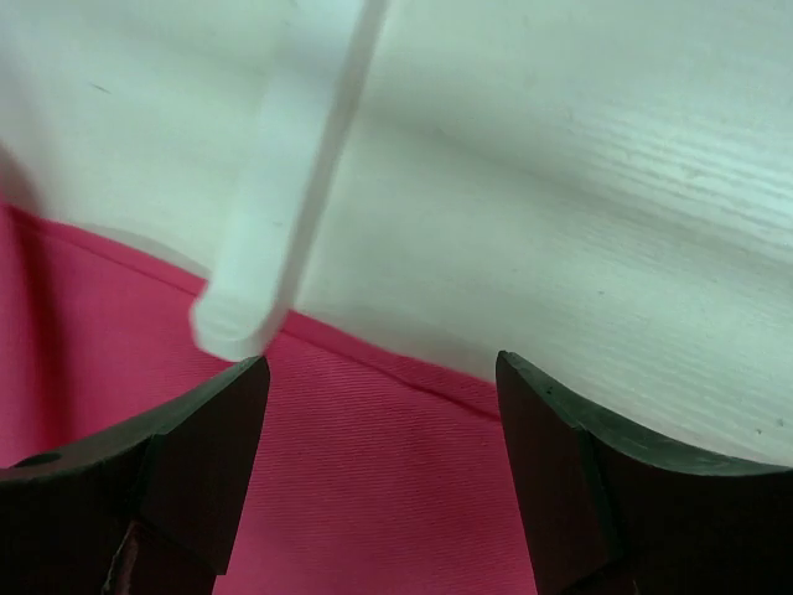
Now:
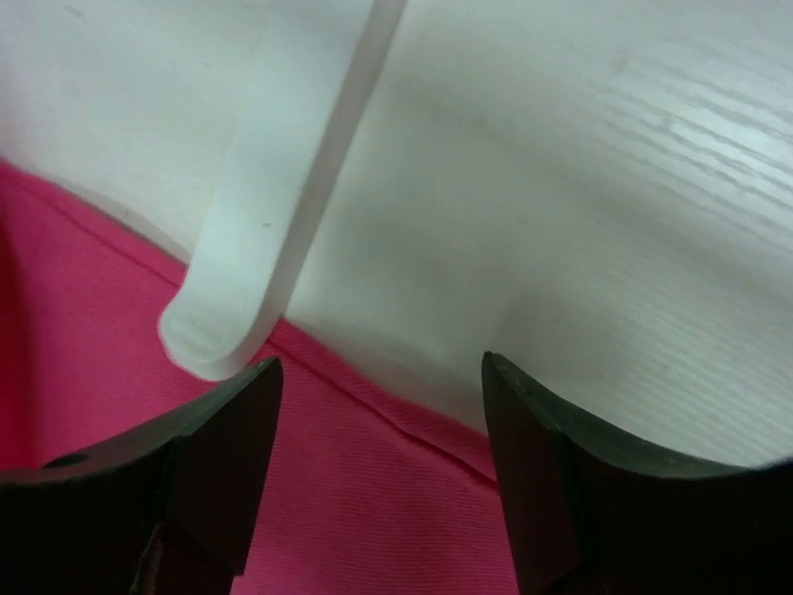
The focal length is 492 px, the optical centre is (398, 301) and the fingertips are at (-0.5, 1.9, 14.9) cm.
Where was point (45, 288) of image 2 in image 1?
[74, 316]
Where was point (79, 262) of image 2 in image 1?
[108, 287]
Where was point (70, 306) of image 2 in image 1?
[98, 328]
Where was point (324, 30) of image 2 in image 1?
[312, 73]
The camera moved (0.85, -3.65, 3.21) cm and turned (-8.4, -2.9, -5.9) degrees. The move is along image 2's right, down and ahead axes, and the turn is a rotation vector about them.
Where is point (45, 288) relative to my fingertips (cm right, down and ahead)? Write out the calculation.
Same point in image 1: (74, 316)
Lens distortion: small
With the camera's turn undone = (74, 316) rotated by (8.4, 2.9, 5.9) degrees = (109, 213)
Shift in y = 213 - 288 = -75 px
Pixels from centre = 213 - 301 = -88 px
Depth = (focal length * move down - pixels from centre * move ahead) / shift = (492 * (-3.65) - (-88) * 3.21) / (-75) = (-1795.8 - (-282.48)) / (-75) = -1513.32 / (-75) = 20.2 cm
Right of the camera ≈ -14.7 cm
Down from the camera ≈ -0.5 cm
Offset = (right, down, depth) - fingertips = (-14.7, -0.5, 20.2) - (-0.5, 1.9, 14.9) = (-14.2, -2.4, 5.3) cm
Between the fingers? no
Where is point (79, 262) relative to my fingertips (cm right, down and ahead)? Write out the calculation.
Same point in image 1: (108, 287)
Lens distortion: small
With the camera's turn undone = (108, 287) rotated by (8.4, 2.9, 5.9) degrees = (142, 187)
Shift in y = 187 - 262 = -75 px
Pixels from centre = 187 - 301 = -114 px
Depth = (focal length * move down - pixels from centre * move ahead) / shift = (492 * (-3.65) - (-114) * 3.21) / (-75) = (-1795.8 - (-365.94)) / (-75) = -1429.86 / (-75) = 19.1 cm
Right of the camera ≈ -12.6 cm
Down from the camera ≈ -1.5 cm
Offset = (right, down, depth) - fingertips = (-12.6, -1.5, 19.1) - (-0.5, 1.9, 14.9) = (-12.1, -3.4, 4.2) cm
Between the fingers? no
